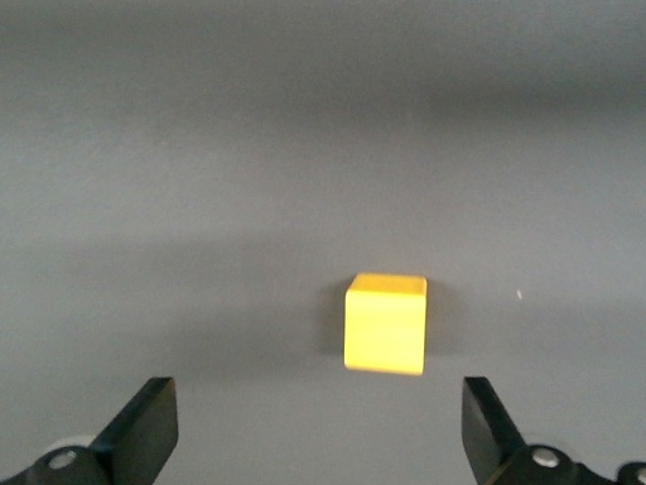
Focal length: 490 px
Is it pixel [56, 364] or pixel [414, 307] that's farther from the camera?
pixel [56, 364]
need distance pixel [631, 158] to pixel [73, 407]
44.7 centimeters
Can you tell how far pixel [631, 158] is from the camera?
31.8 centimeters
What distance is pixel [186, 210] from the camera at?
35.4 centimeters
